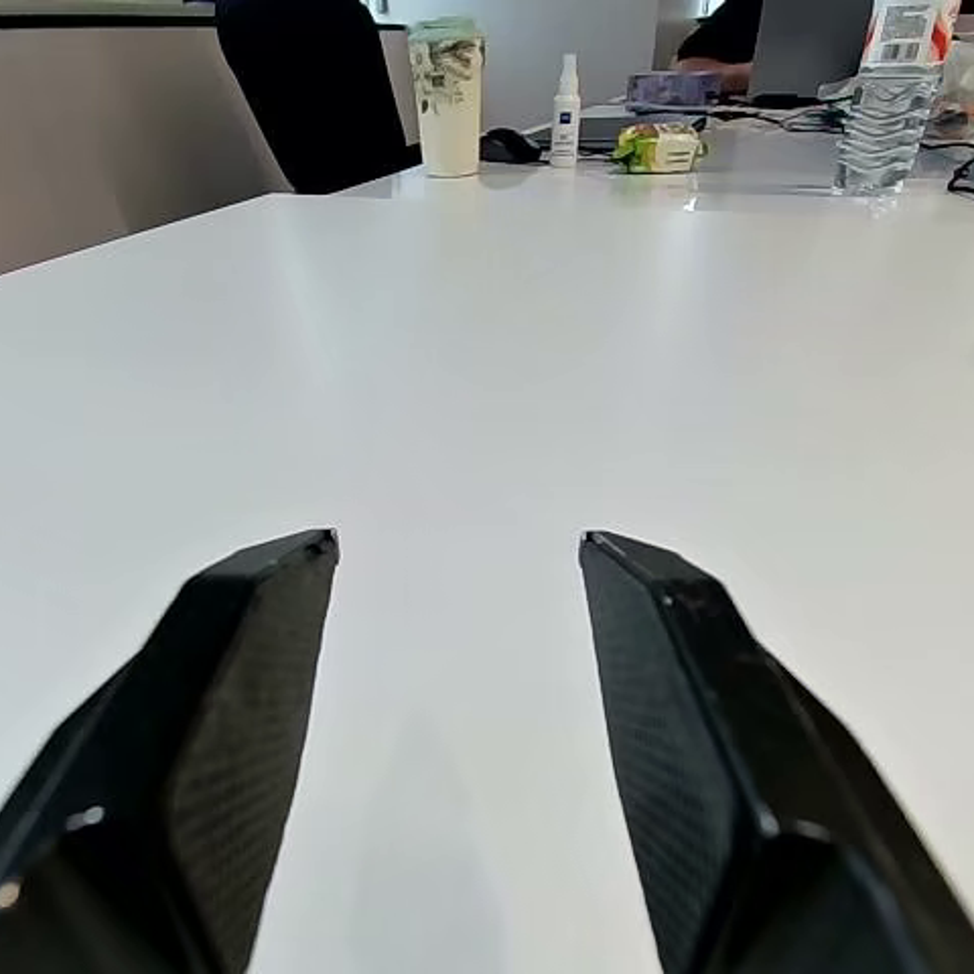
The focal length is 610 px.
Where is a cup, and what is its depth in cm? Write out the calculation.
Pixel: (449, 63)
Edges: (416, 98), (481, 98)
Apparent span = 481 - 416 = 65 px
Actual span ≈ 7.5 cm
Distance from the camera = focal length × actual span / apparent span = 610 × 7.5 / 65 = 70.4 cm
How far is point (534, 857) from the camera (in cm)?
12.2
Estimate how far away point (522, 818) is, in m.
0.128
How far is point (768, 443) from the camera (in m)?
0.238
